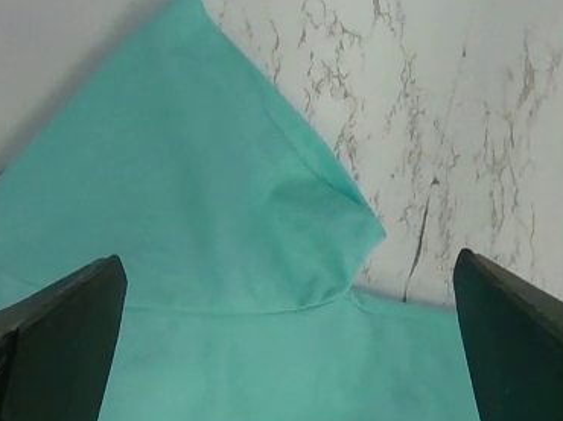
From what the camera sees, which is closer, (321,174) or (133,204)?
(133,204)

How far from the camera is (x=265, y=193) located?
0.977 feet

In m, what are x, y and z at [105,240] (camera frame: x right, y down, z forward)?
(-0.075, 0.013, 0.256)

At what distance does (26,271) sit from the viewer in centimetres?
23.9

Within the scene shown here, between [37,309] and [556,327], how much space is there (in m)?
0.09

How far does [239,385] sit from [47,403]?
0.684 feet

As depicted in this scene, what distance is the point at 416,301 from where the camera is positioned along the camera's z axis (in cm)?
37.1

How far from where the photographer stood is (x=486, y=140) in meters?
0.39

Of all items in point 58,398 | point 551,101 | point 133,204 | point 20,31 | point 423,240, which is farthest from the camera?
point 551,101

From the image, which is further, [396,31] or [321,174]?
[396,31]

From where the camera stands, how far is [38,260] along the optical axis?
0.24 m

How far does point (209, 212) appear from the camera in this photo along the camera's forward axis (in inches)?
11.10

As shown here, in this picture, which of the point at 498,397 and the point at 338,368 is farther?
the point at 338,368

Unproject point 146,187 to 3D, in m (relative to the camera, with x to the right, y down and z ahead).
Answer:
(-0.059, -0.010, 0.263)

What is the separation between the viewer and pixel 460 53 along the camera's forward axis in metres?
0.37

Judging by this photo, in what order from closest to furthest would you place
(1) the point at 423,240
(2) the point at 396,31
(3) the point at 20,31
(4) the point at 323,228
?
(3) the point at 20,31
(4) the point at 323,228
(2) the point at 396,31
(1) the point at 423,240

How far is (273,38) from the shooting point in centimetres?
28.9

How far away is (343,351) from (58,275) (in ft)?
0.55

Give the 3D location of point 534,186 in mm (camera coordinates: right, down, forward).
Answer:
(183, -18, 427)

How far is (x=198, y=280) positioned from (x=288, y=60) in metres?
0.12

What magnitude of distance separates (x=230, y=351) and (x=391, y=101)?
0.540 ft

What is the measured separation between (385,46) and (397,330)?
0.554ft

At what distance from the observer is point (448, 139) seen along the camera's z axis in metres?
0.37
